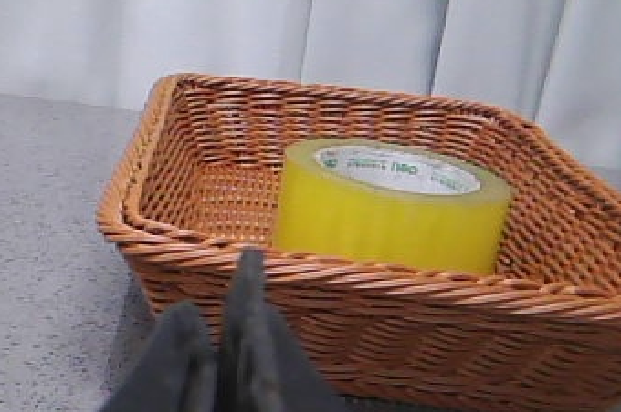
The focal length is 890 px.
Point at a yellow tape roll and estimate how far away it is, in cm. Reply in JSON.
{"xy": [360, 199], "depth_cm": 39.8}
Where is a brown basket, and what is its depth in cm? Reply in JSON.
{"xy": [599, 298], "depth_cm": 30.7}
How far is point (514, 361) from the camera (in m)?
0.32
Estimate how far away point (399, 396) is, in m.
0.34
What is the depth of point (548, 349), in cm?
31.4
